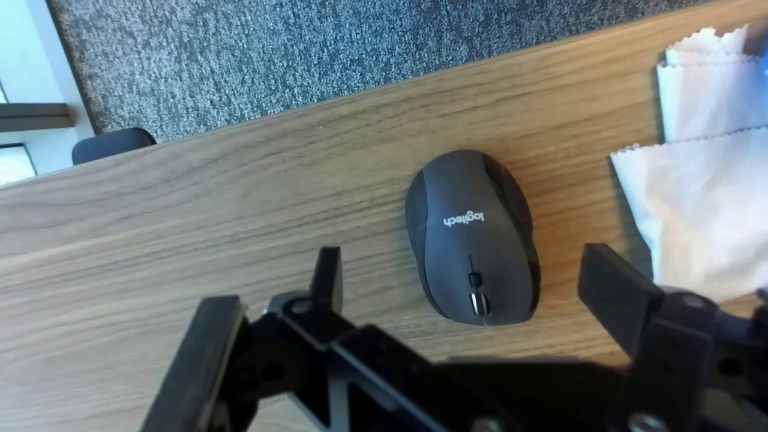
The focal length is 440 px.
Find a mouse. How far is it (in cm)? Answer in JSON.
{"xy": [462, 240], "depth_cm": 22.3}
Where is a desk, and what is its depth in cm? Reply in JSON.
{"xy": [150, 228], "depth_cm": 30.0}
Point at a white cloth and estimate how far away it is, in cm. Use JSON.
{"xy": [714, 210], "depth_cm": 22.5}
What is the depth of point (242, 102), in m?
1.024
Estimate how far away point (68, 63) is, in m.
1.038
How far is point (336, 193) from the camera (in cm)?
27.2
